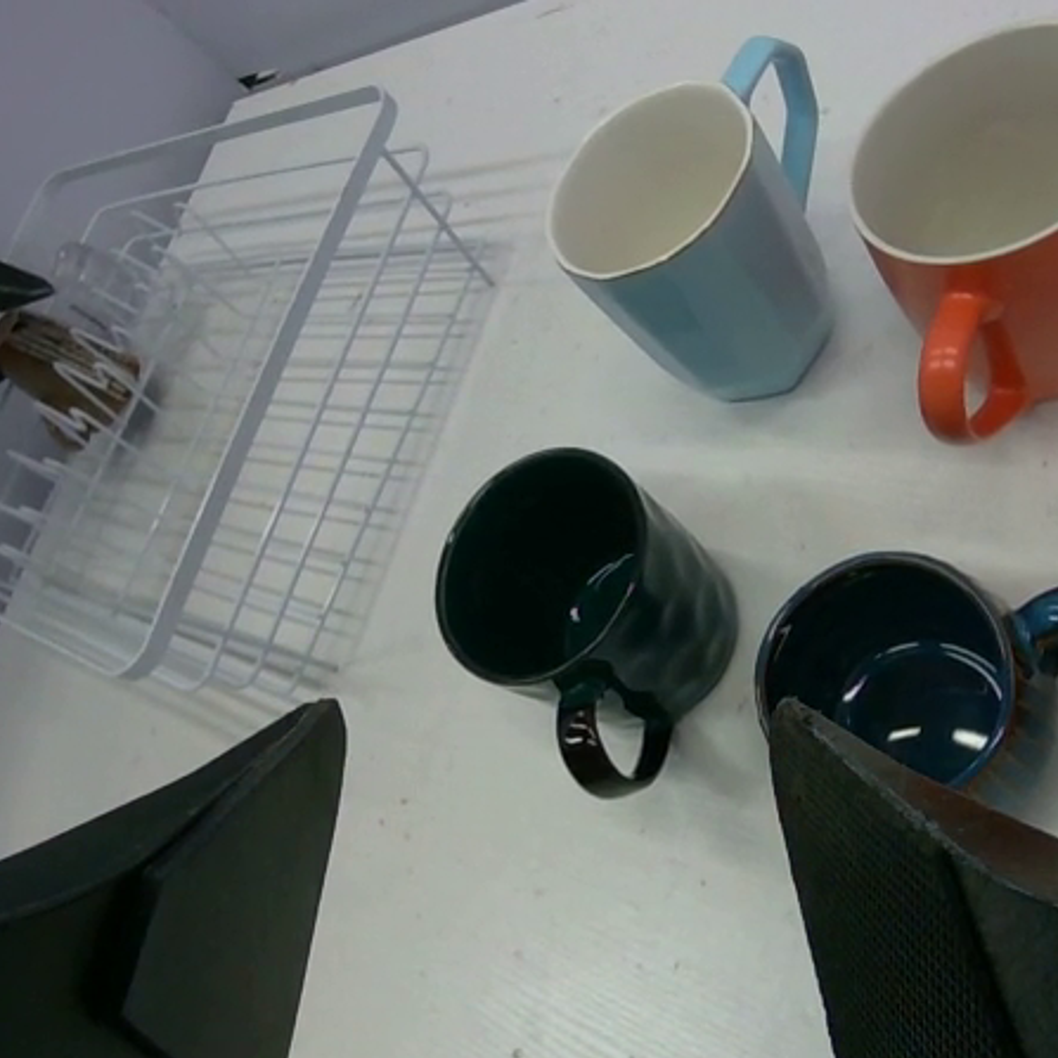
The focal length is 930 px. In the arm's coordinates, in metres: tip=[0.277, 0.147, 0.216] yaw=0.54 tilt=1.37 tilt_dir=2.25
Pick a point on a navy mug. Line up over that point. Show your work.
Navy mug: pixel (891, 644)
Going straight down, the gripper lands at: (912, 866)
Offset right in the picture: about 0.008 m (measured in the arm's xy plane; from this camera angle, the point appears left of the landing spot)
Offset up in the picture: about 0.071 m
Picture right, in the arm's axes = (cos(yaw), sin(yaw)) = (cos(0.54), sin(0.54)) = (0.858, 0.514)
Picture up, in the arm's axes = (-sin(yaw), cos(yaw)) = (-0.514, 0.858)
Move = offset right * picture right + offset up * picture up = 0.008 * (0.858, 0.514) + 0.071 * (-0.514, 0.858) = (-0.030, 0.065) m
Target = tip + move = (0.277, 0.147) + (-0.030, 0.065) = (0.247, 0.212) m
Distance to move = sqrt((-0.030)^2 + 0.065^2) = 0.072 m
Already lined up (within 0.02 m)? 0.072 >= 0.02, so no
